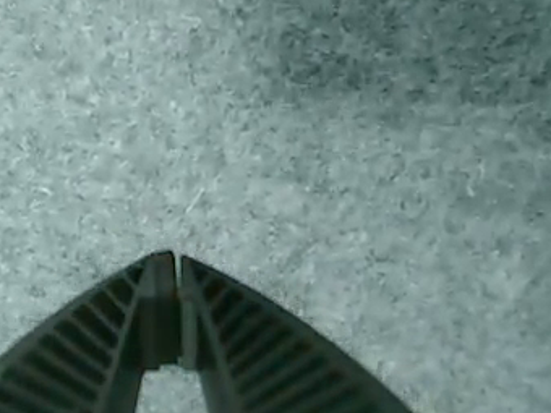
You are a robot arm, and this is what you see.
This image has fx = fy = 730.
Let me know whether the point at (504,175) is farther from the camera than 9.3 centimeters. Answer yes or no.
Yes
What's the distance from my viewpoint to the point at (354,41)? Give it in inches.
6.5 inches
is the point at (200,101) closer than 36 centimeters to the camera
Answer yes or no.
Yes
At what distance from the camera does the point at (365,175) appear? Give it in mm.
180 millimeters
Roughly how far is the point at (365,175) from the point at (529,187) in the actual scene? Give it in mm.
40 millimeters
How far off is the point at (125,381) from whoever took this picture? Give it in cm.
10.6 centimeters
